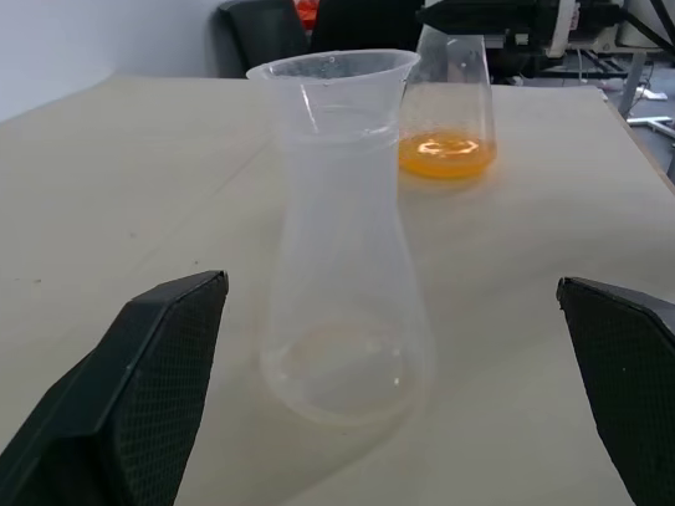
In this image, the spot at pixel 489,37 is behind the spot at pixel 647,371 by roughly 25.0 cm.
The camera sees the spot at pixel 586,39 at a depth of 30.6 cm.
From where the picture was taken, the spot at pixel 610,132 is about 52.9 cm away.
